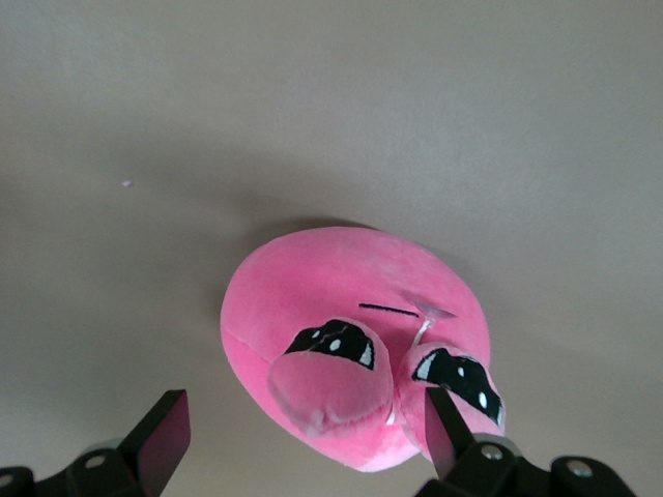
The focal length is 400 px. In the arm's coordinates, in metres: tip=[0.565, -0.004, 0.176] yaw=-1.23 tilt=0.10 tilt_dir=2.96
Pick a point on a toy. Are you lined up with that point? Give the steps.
Toy: at (346, 320)
Where the gripper would land: (307, 396)
Offset right in the picture ≈ 0.015 m
Offset up in the picture ≈ 0.019 m
Picture right, in the arm's axes = (cos(yaw), sin(yaw)) = (cos(-1.23), sin(-1.23)) = (0.334, -0.942)
Picture up, in the arm's axes = (-sin(yaw), cos(yaw)) = (0.942, 0.334)
Move = offset right × picture right + offset up × picture up = 0.015 × (0.334, -0.942) + 0.019 × (0.942, 0.334) = (0.023, -0.008) m
Target = tip + move = (0.565, -0.004) + (0.023, -0.008) = (0.588, -0.012) m
Length of the move = √(0.023² + (-0.008)²) = 0.024 m
Lined up (within 0.02 m)? 0.024 ≥ 0.02, so no
